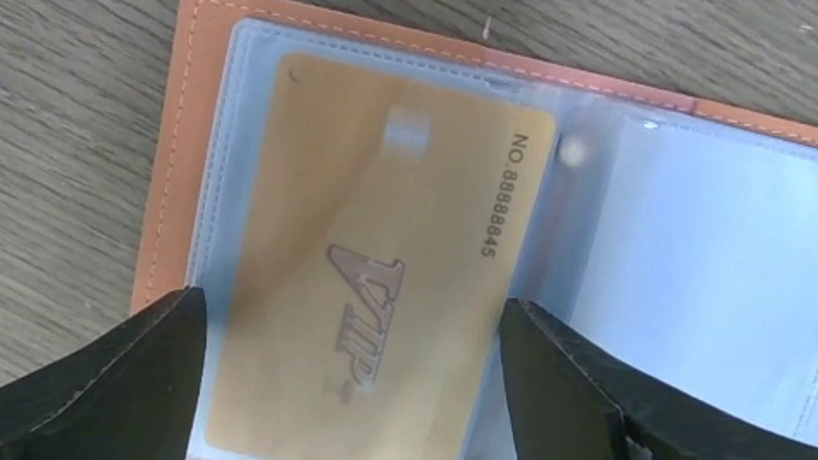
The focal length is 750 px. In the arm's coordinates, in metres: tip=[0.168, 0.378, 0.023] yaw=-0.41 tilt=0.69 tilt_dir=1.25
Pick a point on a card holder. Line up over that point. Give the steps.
Card holder: at (729, 236)
Spot straight below the gripper: (346, 310)
Gap right in the picture: about 0.076 m
Gap up in the picture: about 0.017 m
Picture right, in the arm's axes = (cos(yaw), sin(yaw)) = (cos(-0.41), sin(-0.41)) = (0.917, -0.399)
Picture up, in the arm's axes = (-sin(yaw), cos(yaw)) = (0.399, 0.917)
Move = gap right * picture right + gap up * picture up = 0.076 * (0.917, -0.399) + 0.017 * (0.399, 0.917) = (0.076, -0.015) m
Goal = tip + move = (0.168, 0.378) + (0.076, -0.015) = (0.244, 0.363) m
Distance to move = sqrt(0.076^2 + (-0.015)^2) = 0.077 m
Lined up before moving (within 0.02 m)? 0.077 >= 0.02, so no
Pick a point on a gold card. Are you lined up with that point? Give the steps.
Gold card: at (400, 169)
Spot straight below the gripper: (346, 310)
Gap right in the picture: about 0.011 m
Gap up in the picture: about 0.030 m
Picture right, in the arm's axes = (cos(yaw), sin(yaw)) = (cos(-0.41), sin(-0.41)) = (0.917, -0.399)
Picture up, in the arm's axes = (-sin(yaw), cos(yaw)) = (0.399, 0.917)
Move = gap right * picture right + gap up * picture up = 0.011 * (0.917, -0.399) + 0.030 * (0.399, 0.917) = (0.022, 0.023) m
Goal = tip + move = (0.168, 0.378) + (0.022, 0.023) = (0.190, 0.401) m
Distance to move = sqrt(0.022^2 + 0.023^2) = 0.032 m
Lined up (within 0.02 m)? 0.032 >= 0.02, so no
